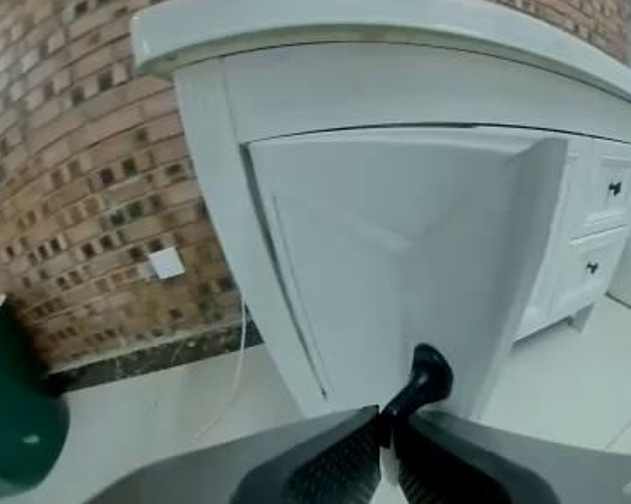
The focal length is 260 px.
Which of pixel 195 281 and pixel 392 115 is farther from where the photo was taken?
pixel 195 281

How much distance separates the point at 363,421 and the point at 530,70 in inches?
18.09

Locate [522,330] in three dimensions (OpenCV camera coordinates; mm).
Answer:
(503, 188, 482)

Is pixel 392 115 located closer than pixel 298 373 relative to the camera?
Yes

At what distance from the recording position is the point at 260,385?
0.784 metres

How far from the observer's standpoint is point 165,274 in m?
0.828

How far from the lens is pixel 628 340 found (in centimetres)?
44.9

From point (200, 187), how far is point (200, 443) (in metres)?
0.734

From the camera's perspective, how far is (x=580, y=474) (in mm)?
25

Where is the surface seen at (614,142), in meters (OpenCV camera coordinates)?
(0.577, -0.263, 0.292)

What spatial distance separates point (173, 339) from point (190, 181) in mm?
568

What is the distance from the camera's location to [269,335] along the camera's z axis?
0.382 meters

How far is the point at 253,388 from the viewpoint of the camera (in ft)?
2.547

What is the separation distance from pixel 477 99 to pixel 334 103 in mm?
185

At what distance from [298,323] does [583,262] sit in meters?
0.679

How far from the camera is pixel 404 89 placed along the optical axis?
0.869ft

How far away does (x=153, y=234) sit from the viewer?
773 millimetres

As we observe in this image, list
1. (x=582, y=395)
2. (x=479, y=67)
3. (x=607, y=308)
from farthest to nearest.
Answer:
(x=607, y=308) > (x=582, y=395) > (x=479, y=67)

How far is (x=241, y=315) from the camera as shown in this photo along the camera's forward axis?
3.025 ft

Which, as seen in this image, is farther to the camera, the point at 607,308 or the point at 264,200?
the point at 607,308

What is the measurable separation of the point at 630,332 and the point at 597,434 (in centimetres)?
52.0

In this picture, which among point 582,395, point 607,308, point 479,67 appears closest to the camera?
point 479,67

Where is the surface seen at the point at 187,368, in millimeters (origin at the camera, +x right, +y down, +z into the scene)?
(-507, 419, 932)
